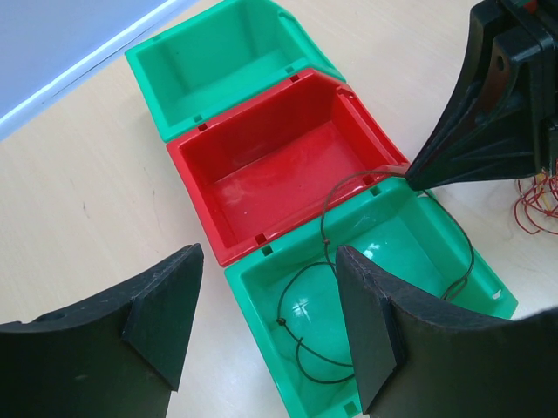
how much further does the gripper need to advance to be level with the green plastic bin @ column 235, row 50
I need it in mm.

It's 280 mm.

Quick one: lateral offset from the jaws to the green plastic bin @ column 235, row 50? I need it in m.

0.041 m to the left or so.

